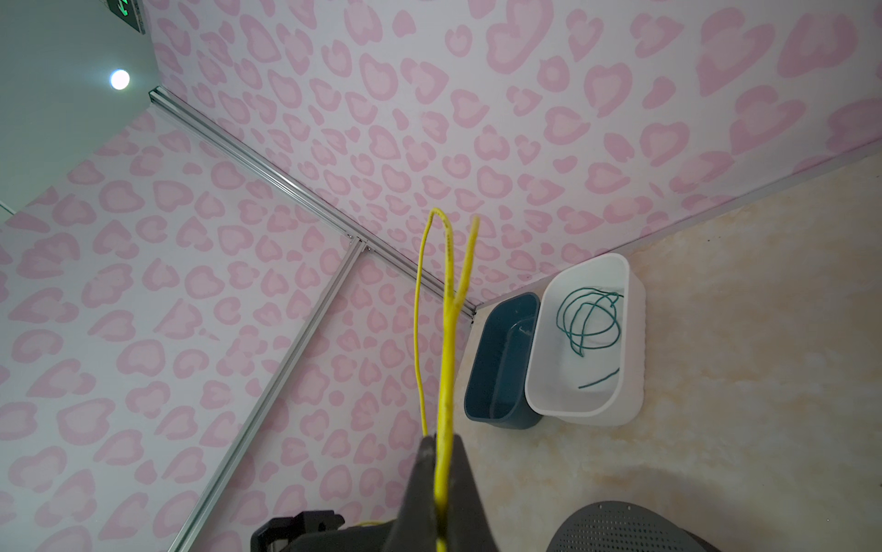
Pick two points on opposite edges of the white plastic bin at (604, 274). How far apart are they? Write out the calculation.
Physical size ~ 16.6 cm
Opposite edges: (534, 336), (644, 340)
Size in the image = sqrt((644 - 534)**2 + (340 - 336)**2) = 110 px
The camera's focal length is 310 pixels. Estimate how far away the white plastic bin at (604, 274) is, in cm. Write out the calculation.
Depth = focal length * physical size / size in the image = 310 * 16.6 / 110 = 46.8 cm
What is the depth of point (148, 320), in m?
0.626
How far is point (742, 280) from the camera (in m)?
0.376
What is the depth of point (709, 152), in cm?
42.2
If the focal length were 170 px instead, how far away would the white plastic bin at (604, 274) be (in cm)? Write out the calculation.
Depth = focal length * physical size / size in the image = 170 * 16.6 / 110 = 25.7 cm
